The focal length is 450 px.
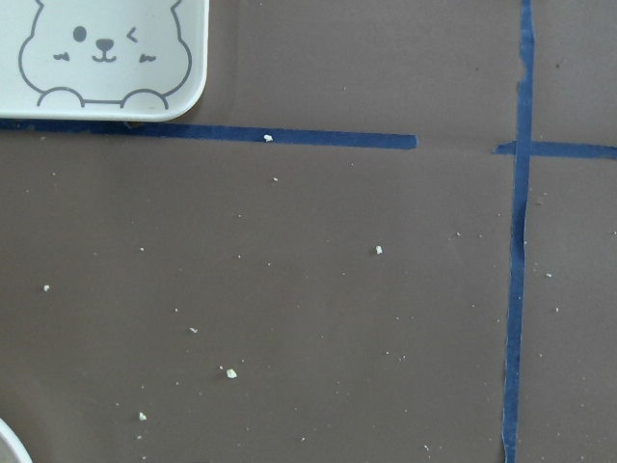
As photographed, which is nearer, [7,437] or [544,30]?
[7,437]

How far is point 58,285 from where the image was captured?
0.979ft

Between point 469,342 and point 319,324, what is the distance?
101 millimetres

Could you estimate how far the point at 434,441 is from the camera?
297 millimetres

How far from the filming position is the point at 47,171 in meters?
0.300

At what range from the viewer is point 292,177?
0.987 feet

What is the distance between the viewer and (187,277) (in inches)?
11.78

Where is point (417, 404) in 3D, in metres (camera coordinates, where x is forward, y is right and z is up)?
(0.298, 0.072, -0.117)

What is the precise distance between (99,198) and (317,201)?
0.147 meters

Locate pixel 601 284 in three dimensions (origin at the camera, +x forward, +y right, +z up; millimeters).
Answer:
(300, 197, -36)

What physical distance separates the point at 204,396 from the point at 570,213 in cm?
27.5

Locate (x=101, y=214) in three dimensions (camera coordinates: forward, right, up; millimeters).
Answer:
(300, -140, 10)

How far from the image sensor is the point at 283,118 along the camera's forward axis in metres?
0.302

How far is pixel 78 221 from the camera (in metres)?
0.299

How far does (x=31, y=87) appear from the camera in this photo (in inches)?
11.76

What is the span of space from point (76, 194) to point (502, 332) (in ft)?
0.987

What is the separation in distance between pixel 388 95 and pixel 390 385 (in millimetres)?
195

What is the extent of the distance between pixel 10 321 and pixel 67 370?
5.1cm

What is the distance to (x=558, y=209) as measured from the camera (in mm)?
301
